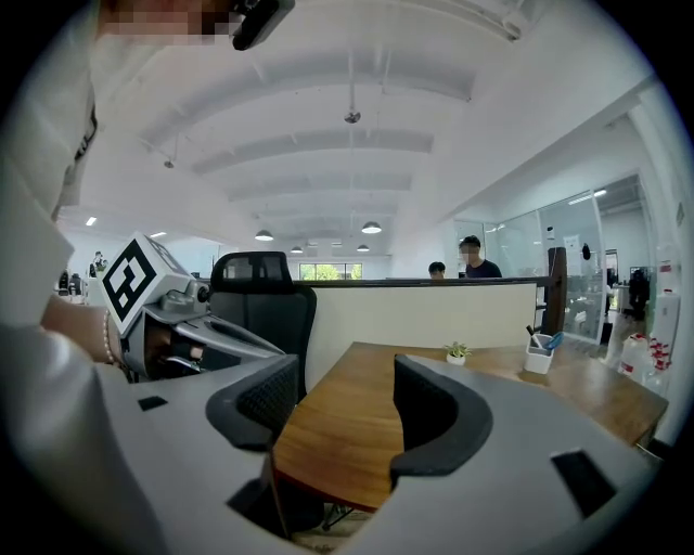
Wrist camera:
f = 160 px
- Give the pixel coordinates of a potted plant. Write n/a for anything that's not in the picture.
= [457, 355]
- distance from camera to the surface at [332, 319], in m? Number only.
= 0.75
